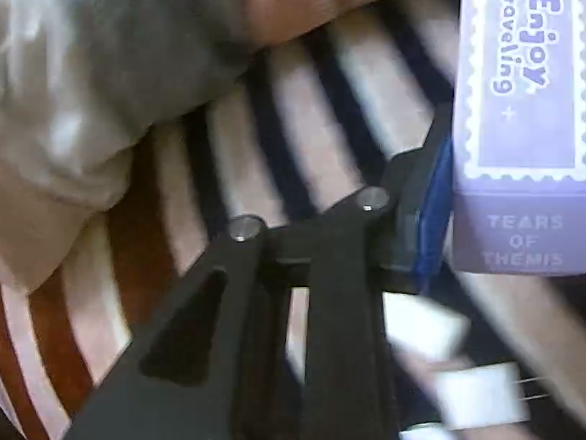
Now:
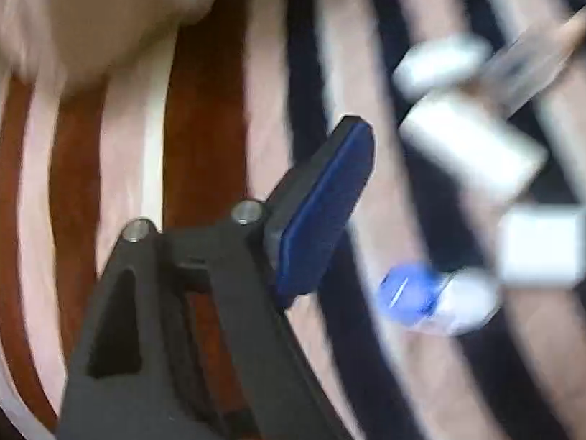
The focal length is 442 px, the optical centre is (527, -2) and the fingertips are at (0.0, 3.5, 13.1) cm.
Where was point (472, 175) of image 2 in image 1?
[403, 349]
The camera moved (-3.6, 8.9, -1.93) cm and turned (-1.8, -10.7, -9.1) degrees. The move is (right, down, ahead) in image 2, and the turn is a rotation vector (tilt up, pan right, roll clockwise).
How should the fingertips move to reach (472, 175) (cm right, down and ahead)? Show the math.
In image 1: (403, 349)
Lens distortion: too large to triangulate
Estimated depth ≈ 23.8 cm
Right of the camera ≈ -3.1 cm
Down from the camera ≈ 10.2 cm
Offset = (right, down, depth) − fingertips = (-3.1, 10.2, 23.8) − (0.0, 3.5, 13.1) = (-3.1, 6.7, 10.7) cm
Would closing now pinch that exact spot? no
